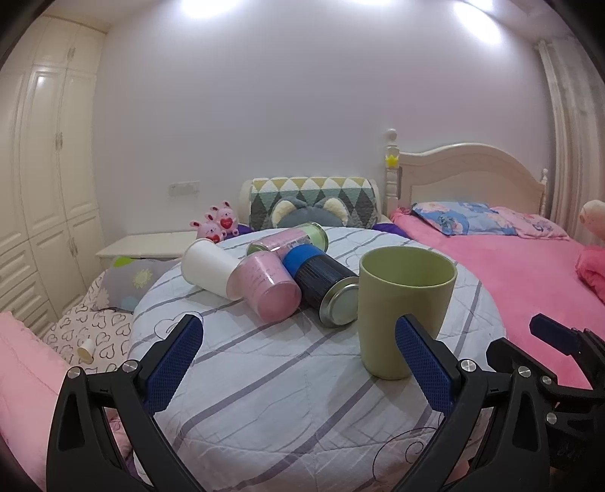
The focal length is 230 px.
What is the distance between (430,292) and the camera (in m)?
0.129

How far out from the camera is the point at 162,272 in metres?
0.971

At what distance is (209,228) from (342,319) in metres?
0.674

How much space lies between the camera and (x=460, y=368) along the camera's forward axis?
0.200 ft

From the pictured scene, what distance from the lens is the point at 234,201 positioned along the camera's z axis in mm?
1393

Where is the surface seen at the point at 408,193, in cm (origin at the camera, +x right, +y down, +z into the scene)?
(68.0, -33.8, 128.8)

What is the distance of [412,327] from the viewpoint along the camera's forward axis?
94 millimetres

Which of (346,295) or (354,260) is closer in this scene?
(346,295)

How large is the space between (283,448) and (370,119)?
143.9cm

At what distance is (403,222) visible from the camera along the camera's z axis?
45.50 inches

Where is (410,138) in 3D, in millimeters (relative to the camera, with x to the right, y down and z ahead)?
(684, -671, 1185)

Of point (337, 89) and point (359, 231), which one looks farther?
point (337, 89)

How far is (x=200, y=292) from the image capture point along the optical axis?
12.45 inches

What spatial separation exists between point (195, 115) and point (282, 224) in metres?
0.923

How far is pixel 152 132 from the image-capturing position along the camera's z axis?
1.223m

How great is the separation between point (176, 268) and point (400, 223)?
1108mm

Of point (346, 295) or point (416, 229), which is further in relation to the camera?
point (416, 229)
